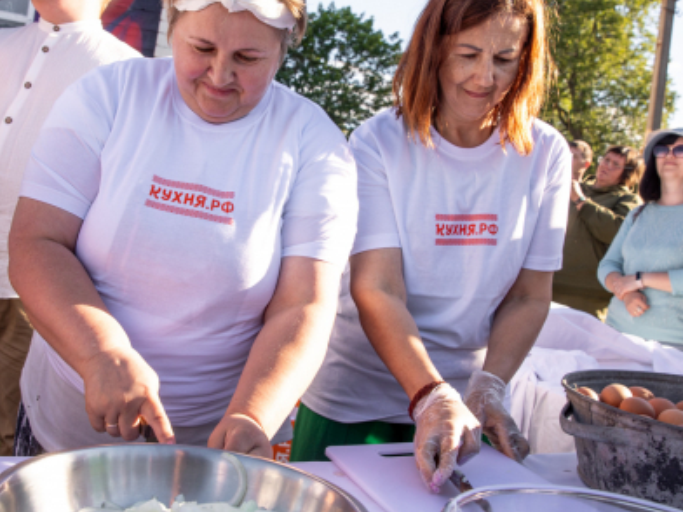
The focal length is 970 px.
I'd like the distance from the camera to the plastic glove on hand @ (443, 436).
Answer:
133 cm
